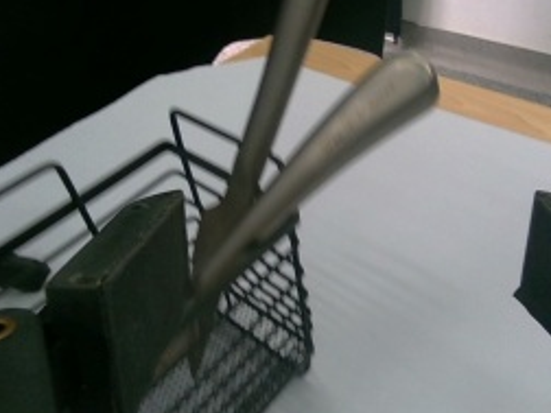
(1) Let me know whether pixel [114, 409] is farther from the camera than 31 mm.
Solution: Yes.
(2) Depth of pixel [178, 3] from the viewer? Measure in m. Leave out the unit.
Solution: 1.373
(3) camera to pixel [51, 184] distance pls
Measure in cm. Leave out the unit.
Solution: 43.1
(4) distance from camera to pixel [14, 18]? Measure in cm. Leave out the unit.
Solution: 108.6
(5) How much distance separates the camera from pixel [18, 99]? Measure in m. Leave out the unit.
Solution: 1.173
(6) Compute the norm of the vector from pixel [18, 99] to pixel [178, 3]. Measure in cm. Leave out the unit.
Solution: 50.8
